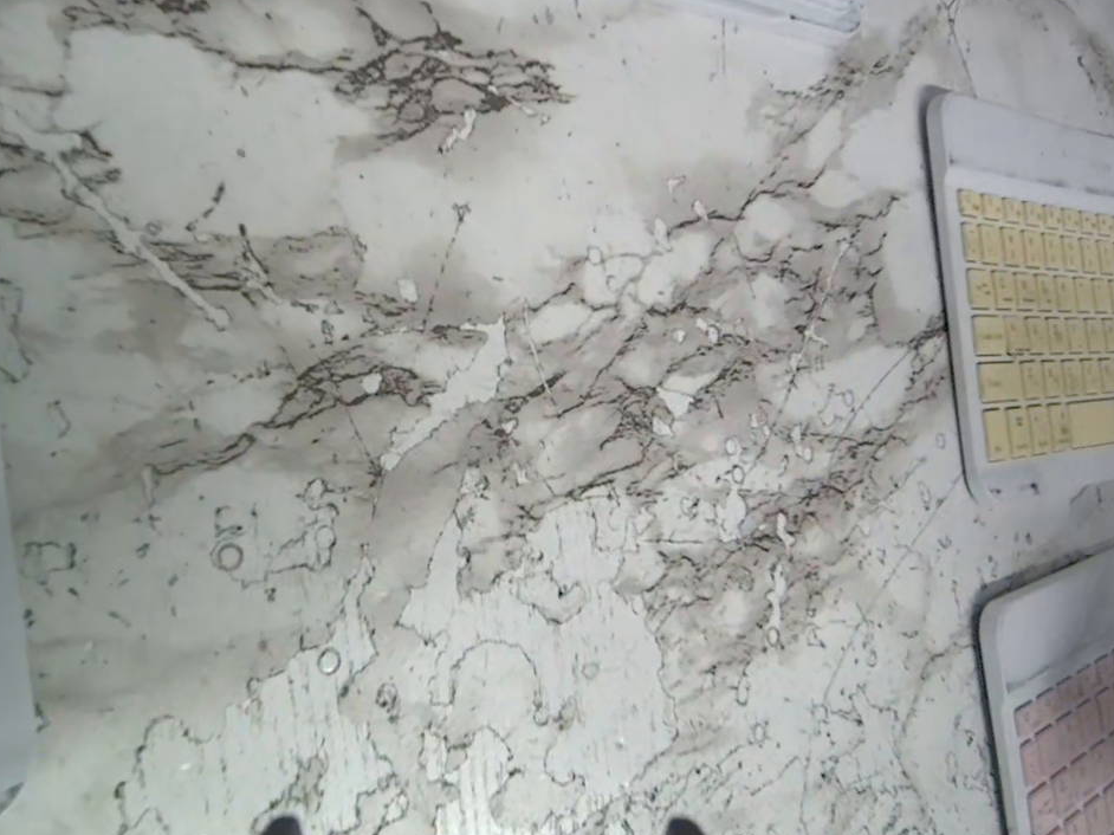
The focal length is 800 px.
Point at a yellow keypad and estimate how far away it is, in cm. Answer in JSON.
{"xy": [1094, 317], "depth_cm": 34.8}
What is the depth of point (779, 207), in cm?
25.4
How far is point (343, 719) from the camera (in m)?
0.169
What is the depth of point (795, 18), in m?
0.259
